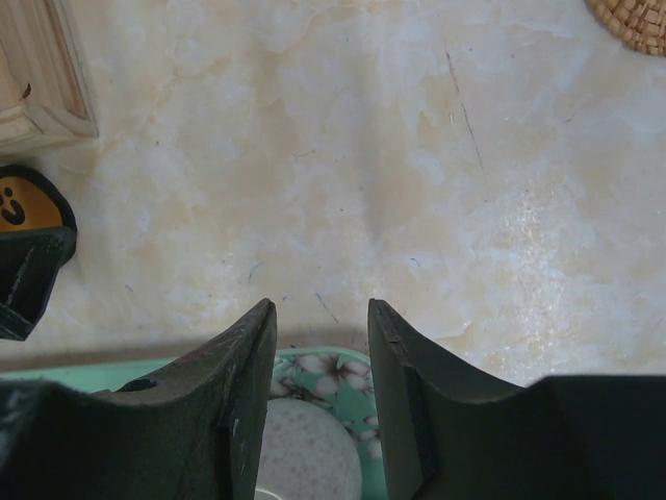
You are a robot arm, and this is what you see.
The woven coaster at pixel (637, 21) lies to the gripper's right.
